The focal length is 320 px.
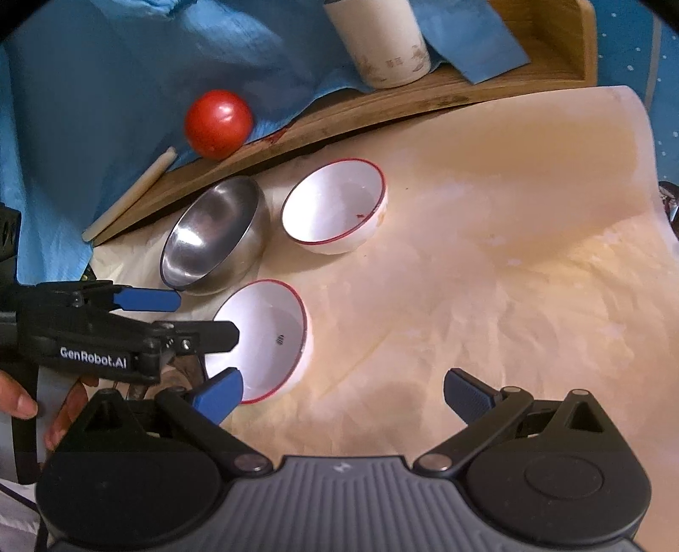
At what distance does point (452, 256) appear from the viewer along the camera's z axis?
0.209 metres

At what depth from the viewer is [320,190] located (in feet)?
0.875

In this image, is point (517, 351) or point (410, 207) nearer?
point (517, 351)

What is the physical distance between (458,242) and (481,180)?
63 mm

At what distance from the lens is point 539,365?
15.1cm

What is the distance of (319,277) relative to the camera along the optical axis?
24.9 cm

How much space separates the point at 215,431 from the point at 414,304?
16.0 centimetres

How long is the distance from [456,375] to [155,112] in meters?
0.419

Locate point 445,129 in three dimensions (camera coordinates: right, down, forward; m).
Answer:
(0.081, -0.133, 0.219)

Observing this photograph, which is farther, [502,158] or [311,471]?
[502,158]

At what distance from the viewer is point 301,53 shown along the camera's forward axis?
0.241m

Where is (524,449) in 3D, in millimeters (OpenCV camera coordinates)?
(39, 33, 55)

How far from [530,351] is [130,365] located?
20.7cm

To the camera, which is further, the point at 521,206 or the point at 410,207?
the point at 410,207

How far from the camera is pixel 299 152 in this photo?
303 mm

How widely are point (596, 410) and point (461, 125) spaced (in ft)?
0.728

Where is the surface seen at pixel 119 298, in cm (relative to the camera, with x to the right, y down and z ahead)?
(-17.0, 0.2, 19.6)

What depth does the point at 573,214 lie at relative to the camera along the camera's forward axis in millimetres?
179

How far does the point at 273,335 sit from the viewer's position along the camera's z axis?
237 mm

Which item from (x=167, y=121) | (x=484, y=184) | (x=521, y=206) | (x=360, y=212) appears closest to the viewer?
(x=521, y=206)

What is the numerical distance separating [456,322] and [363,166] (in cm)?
14.3

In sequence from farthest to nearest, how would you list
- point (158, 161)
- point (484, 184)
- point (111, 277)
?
point (111, 277), point (158, 161), point (484, 184)

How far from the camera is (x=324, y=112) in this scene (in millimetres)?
250
